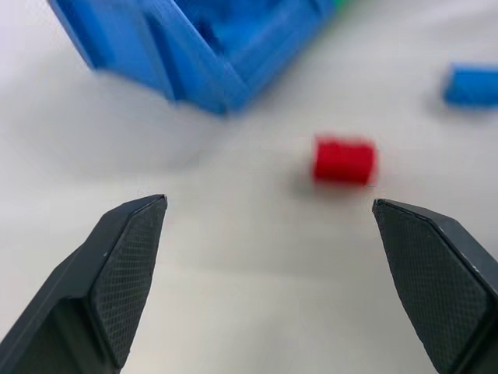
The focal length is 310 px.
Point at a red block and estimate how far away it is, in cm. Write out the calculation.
Position in the image: (344, 160)
Endpoints: (313, 159), (378, 163)
Size in pixels = sqrt((378 - 313)**2 + (163 - 159)**2) = 65 px
Real size ~ 3.2 cm
Depth = focal length * real size / size in pixels = 310 * 3.2 / 65 = 15.3 cm
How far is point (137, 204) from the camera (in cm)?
8.4
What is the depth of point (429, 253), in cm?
7.2
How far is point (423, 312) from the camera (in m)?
0.073
